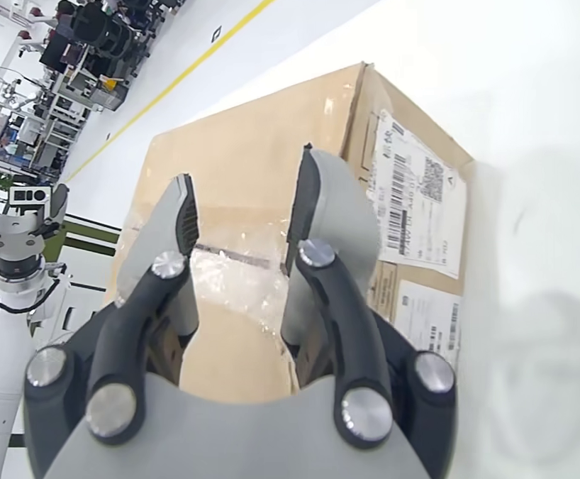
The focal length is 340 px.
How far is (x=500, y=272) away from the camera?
264mm

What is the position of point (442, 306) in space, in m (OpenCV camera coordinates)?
(0.103, 0.045, 0.252)

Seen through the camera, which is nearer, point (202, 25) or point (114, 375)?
point (114, 375)

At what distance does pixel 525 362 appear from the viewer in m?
0.246

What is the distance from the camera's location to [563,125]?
24.3cm

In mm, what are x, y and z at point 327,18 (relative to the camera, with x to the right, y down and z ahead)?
(185, -1064, 1493)

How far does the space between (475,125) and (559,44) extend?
85 mm

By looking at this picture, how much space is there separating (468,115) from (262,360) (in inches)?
10.41

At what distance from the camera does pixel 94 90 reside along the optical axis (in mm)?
3768

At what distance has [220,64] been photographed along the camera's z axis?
86.64 inches

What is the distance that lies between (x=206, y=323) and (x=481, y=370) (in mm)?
197

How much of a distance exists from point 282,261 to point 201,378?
0.092m

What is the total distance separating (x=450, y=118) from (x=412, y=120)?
0.386ft

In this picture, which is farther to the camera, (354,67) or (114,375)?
(354,67)

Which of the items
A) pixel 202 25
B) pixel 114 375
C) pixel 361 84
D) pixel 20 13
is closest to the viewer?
pixel 114 375

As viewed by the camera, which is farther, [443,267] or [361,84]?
[443,267]

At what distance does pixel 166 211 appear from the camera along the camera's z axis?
0.325 ft

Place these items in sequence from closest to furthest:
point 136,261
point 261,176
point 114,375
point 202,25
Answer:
point 114,375 < point 136,261 < point 261,176 < point 202,25

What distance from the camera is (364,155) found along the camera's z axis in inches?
7.25

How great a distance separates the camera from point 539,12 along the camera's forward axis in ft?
0.852

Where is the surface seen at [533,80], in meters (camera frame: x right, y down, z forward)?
(0.194, -0.123, 0.259)

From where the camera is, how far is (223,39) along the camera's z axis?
226.5 centimetres

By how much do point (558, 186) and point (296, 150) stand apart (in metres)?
0.189
